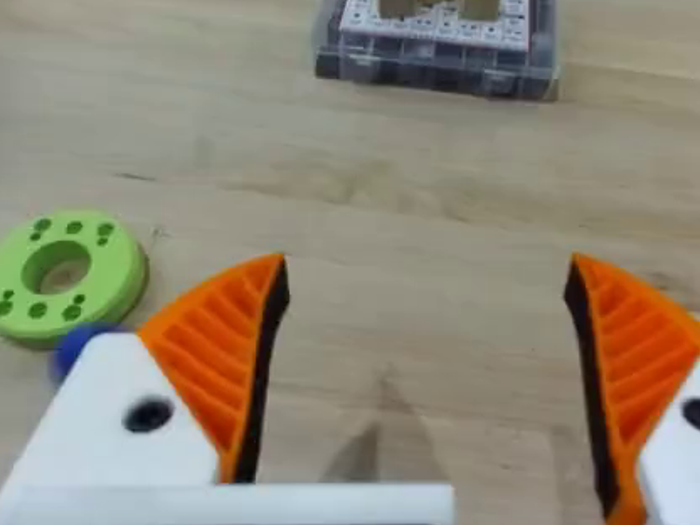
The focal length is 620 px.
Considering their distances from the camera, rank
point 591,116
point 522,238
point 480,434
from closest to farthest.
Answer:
point 480,434
point 522,238
point 591,116

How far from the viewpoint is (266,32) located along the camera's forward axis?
0.377 m

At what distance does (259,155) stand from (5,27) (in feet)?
0.601

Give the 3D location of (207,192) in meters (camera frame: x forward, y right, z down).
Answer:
(0.325, -0.072, -0.036)

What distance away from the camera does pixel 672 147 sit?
0.337 meters

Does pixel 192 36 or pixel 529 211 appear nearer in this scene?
pixel 529 211

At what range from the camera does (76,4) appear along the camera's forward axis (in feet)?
1.305

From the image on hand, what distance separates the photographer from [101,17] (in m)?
0.393

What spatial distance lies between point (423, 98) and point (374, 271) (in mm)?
116

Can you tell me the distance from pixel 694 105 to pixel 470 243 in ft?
0.561

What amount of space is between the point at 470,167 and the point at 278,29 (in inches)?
6.03

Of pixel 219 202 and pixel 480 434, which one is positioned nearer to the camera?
pixel 480 434

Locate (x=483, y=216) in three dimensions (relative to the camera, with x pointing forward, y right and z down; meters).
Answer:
(0.311, 0.069, -0.024)

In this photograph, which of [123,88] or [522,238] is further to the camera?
[123,88]

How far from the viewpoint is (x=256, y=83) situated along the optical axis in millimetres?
360

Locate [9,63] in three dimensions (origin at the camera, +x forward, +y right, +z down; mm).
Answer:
(373, -195, -115)

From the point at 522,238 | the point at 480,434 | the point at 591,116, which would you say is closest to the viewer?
the point at 480,434

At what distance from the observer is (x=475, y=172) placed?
0.325 metres

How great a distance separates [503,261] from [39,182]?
0.240 m

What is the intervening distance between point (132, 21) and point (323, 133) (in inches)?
5.75

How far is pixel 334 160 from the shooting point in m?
0.332

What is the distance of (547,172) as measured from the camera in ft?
1.062

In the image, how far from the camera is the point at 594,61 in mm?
366
